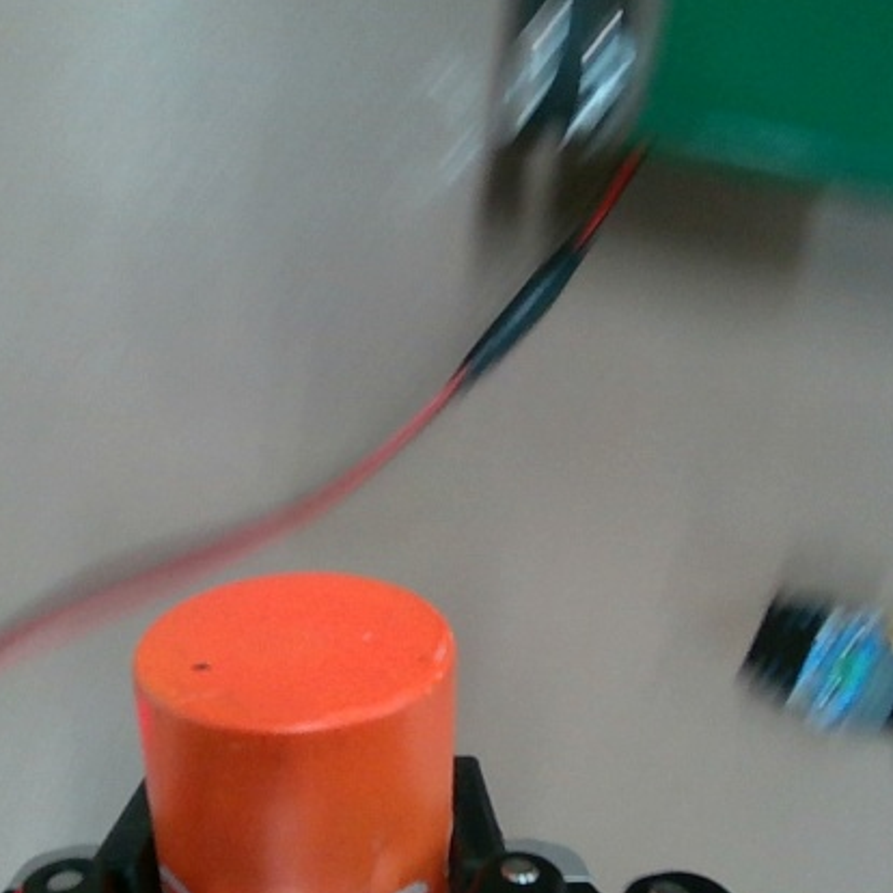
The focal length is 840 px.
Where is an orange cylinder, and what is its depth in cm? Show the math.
Location: (292, 691)
Opposite edges: (147, 784), (449, 784)
Apparent size = 449 - 147 = 302 px
Actual size ≈ 4.2 cm
Distance from the camera = focal length × actual size / apparent size = 840 × 4.2 / 302 = 11.7 cm
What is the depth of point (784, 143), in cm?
21.0
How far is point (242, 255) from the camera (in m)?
0.25
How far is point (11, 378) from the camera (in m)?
0.25
